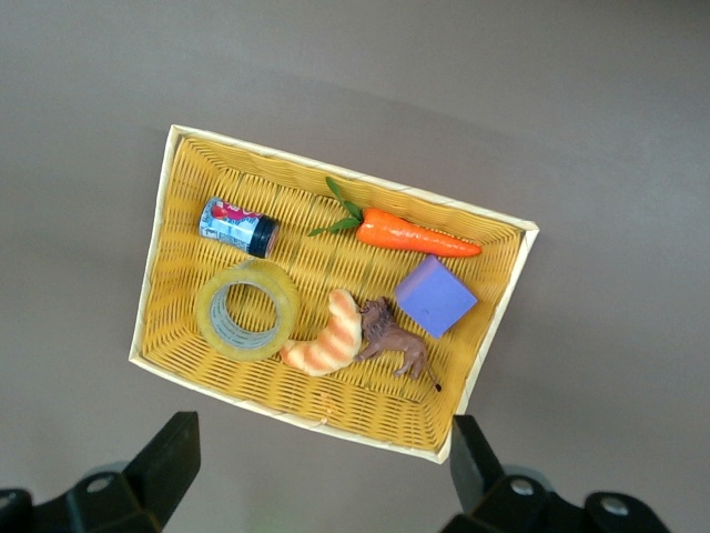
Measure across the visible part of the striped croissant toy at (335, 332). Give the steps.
Actual span: about 10.2 cm
Edges: (302, 370), (358, 307)
Span in pixels = sqrt((358 - 302)^2 + (370 - 307)^2) = 84 px
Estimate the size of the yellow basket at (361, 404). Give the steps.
Actual span: about 38.1 cm
Edges: (150, 250), (489, 344)
Span in pixels = sqrt((489 - 150)^2 + (344 - 250)^2) = 352 px
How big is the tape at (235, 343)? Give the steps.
Actual span: about 11.9 cm
Edges: (212, 346), (285, 273)
Span in pixels = sqrt((285 - 212)^2 + (346 - 273)^2) = 103 px
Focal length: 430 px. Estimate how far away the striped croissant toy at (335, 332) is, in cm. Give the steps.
Depth = focal length * actual span / span in pixels = 430 * 10.2 / 84 = 52.2 cm
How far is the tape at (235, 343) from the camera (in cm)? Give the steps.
Depth = focal length * actual span / span in pixels = 430 * 11.9 / 103 = 49.7 cm
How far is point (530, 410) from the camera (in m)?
0.537
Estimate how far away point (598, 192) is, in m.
0.482
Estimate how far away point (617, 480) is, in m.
0.549
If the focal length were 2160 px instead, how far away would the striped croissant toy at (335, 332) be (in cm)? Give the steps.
Depth = focal length * actual span / span in pixels = 2160 * 10.2 / 84 = 262.3 cm
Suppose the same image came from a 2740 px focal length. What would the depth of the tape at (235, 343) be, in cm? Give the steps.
Depth = focal length * actual span / span in pixels = 2740 * 11.9 / 103 = 316.6 cm
